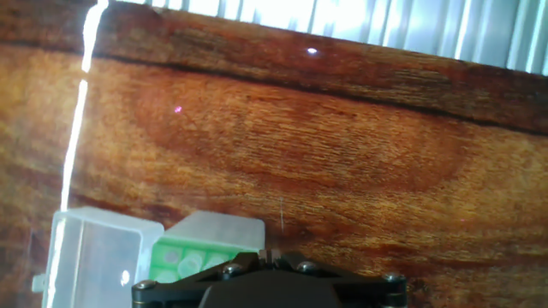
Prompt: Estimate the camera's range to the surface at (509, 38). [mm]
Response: Estimated at 422 mm.

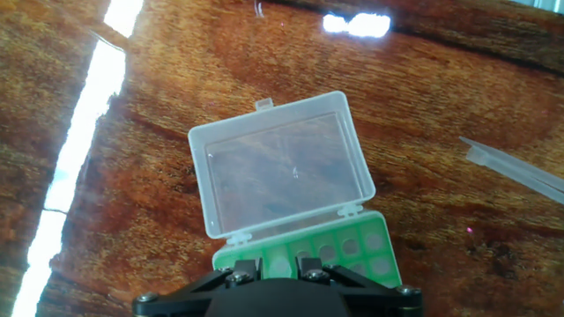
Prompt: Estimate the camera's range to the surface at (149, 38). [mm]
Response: Estimated at 414 mm.

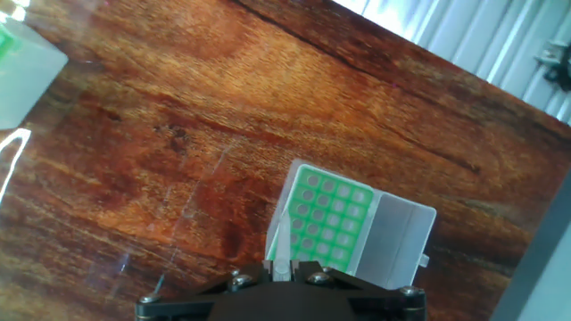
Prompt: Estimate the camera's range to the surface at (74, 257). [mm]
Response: Estimated at 572 mm.

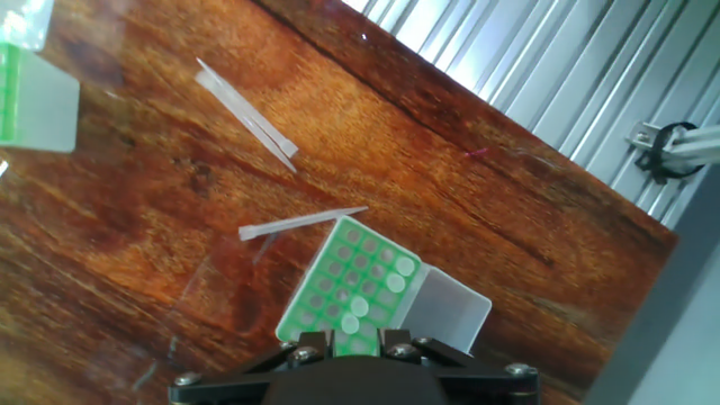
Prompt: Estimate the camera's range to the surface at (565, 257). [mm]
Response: Estimated at 620 mm.

